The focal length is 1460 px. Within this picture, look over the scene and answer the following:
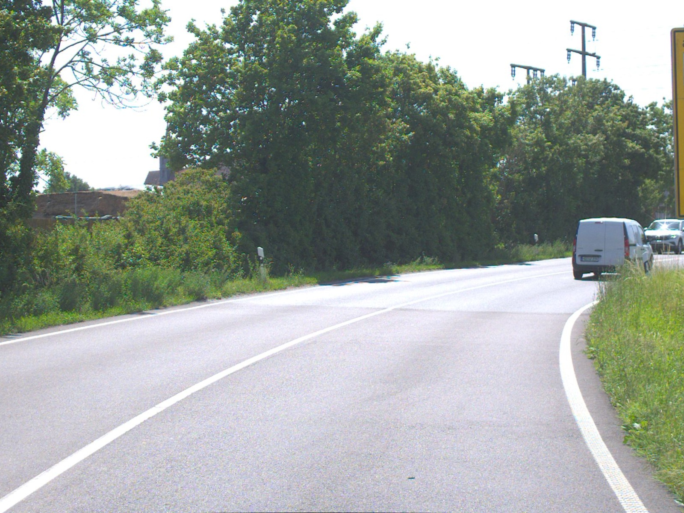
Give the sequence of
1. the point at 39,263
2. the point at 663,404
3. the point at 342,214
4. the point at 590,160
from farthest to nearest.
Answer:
the point at 590,160, the point at 342,214, the point at 39,263, the point at 663,404

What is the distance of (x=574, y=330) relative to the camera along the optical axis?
22.9 meters

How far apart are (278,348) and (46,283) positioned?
917 cm

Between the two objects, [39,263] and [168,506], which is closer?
[168,506]

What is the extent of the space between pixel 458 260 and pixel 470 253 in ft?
17.5

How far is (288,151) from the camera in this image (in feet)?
137

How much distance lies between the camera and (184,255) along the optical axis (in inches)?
1314

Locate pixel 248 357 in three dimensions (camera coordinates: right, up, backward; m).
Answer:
(-1.10, -1.18, -17.18)

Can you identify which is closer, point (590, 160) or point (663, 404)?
point (663, 404)

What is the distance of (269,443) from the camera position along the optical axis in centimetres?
1046

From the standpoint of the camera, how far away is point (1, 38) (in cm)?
2336

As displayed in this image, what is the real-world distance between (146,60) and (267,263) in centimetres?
981

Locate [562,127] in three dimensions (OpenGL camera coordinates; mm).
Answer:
(10093, 5851, -67223)

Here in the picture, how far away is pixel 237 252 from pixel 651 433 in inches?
1038

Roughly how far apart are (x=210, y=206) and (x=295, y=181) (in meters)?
6.02

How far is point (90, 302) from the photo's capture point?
2431 centimetres

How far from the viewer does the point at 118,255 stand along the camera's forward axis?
3051 cm

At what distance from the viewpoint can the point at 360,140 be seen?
4672 cm

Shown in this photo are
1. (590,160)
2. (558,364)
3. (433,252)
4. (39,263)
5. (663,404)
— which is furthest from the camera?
(590,160)

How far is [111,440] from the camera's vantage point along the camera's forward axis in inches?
408

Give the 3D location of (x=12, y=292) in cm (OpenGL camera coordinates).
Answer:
(-556, -60, -2462)

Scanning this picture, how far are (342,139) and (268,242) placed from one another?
575 centimetres

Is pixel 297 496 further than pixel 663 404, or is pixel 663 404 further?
pixel 663 404
